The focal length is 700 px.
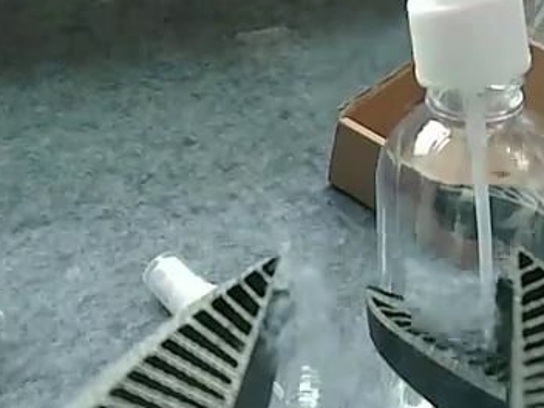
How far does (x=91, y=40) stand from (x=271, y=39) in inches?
4.24

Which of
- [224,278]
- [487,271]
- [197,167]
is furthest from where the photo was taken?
[197,167]

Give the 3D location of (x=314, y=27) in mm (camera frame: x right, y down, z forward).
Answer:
(28, -118, 456)

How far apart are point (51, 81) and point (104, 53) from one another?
3.8cm

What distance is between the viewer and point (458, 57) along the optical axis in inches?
4.77

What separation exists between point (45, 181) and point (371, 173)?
0.494 ft

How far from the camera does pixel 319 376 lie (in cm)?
26.9

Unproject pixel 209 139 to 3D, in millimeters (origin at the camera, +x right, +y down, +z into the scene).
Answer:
(-32, -33, 363)

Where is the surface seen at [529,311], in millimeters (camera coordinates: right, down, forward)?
(40, 17, 107)

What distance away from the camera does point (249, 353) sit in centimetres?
10.6

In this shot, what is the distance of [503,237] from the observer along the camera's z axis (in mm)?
137

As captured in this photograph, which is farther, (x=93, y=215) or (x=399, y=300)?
(x=93, y=215)

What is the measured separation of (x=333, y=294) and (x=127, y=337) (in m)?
0.084

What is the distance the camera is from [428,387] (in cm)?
14.5

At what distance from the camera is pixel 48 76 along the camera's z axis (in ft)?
1.285

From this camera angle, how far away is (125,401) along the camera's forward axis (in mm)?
97

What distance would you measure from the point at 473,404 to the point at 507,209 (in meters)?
0.038

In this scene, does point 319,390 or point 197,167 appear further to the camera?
point 197,167

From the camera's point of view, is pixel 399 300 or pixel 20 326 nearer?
pixel 399 300

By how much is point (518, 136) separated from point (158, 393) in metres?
0.081

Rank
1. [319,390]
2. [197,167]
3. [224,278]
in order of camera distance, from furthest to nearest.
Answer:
[197,167] → [224,278] → [319,390]

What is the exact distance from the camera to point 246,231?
0.320 meters

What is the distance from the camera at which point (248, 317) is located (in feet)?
0.373
